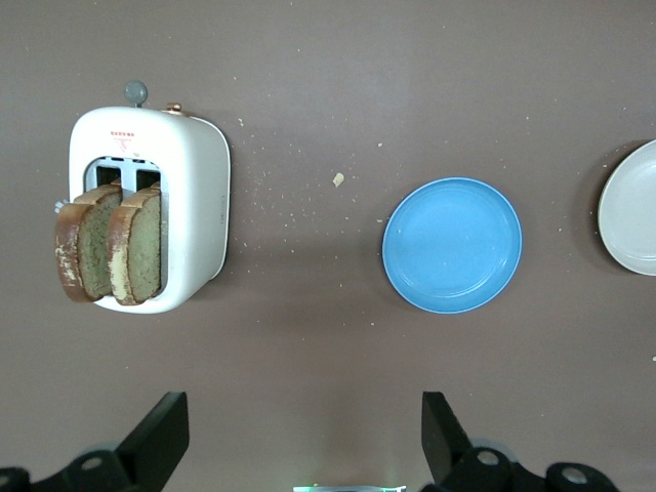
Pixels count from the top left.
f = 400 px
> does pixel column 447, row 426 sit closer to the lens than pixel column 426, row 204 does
Yes
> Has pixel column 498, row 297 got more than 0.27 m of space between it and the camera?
Yes
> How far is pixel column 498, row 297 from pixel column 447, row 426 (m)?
0.531
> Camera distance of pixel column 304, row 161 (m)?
0.559
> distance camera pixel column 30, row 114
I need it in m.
0.545
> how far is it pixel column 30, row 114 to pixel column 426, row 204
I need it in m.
0.567
